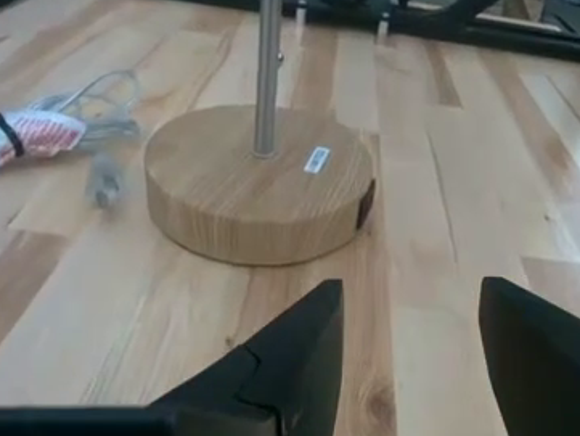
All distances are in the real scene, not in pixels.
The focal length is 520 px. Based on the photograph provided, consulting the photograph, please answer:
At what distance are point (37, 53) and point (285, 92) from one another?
231 millimetres

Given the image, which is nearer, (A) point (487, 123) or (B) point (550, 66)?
(A) point (487, 123)

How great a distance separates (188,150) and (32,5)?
16.40 inches

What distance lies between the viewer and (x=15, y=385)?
239 millimetres

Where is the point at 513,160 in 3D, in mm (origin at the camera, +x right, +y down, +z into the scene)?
(195, -51, 431)

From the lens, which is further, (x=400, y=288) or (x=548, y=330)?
(x=400, y=288)

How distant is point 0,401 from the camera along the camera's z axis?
0.763ft

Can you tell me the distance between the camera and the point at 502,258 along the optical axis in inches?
12.76

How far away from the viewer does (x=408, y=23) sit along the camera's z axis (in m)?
0.689

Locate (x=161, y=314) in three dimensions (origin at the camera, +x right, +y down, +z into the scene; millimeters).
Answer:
(-62, 48, 273)

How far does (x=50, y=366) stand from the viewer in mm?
246

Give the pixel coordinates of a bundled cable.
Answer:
(15, 140)

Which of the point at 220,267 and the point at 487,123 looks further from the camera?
the point at 487,123

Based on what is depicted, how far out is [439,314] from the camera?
28.1 cm

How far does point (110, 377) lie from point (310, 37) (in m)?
0.496

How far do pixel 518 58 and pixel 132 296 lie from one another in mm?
601

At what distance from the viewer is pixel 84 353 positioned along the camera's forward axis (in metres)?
0.253

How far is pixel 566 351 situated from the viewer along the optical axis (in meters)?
0.066
